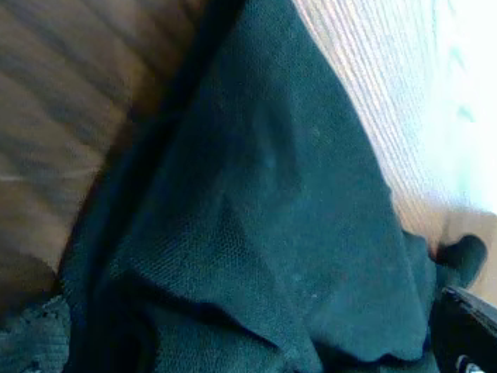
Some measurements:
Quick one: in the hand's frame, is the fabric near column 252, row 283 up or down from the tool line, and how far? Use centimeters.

down 2.1 cm

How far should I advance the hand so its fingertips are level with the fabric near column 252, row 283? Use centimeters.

about 3.1 cm

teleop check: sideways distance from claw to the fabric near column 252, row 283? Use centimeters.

right 0.2 cm

